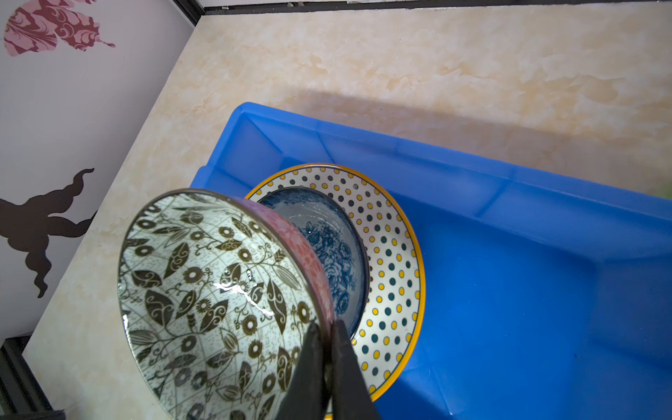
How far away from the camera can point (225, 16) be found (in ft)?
1.615

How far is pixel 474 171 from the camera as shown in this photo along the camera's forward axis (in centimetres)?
15.7

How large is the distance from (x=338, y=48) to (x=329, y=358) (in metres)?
0.388

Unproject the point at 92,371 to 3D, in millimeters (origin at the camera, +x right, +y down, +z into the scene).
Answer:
(-348, 241, 350)

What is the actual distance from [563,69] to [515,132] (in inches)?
3.21

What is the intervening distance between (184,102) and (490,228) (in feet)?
1.734

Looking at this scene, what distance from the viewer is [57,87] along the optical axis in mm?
416

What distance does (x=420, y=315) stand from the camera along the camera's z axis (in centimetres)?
18.0

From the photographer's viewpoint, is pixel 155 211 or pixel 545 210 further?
pixel 545 210

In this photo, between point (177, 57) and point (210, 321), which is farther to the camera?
point (177, 57)

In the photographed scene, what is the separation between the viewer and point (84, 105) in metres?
0.451

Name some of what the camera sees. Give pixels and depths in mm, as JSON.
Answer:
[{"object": "dotted-rim plate", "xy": [393, 254], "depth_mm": 218}, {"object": "blue floral bowl", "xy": [327, 243], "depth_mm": 196}, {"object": "bin floor", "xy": [527, 309], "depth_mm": 200}, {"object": "black-white leafy bowl", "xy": [203, 291], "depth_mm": 145}]

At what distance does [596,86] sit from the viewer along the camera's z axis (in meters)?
0.232

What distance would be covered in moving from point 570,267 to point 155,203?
0.989 feet

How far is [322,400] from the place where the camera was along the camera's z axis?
66 mm

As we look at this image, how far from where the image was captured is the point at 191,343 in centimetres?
13.7

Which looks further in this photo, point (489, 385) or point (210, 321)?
point (489, 385)

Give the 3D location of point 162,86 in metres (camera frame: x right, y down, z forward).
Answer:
(-0.383, -0.248, 0.551)
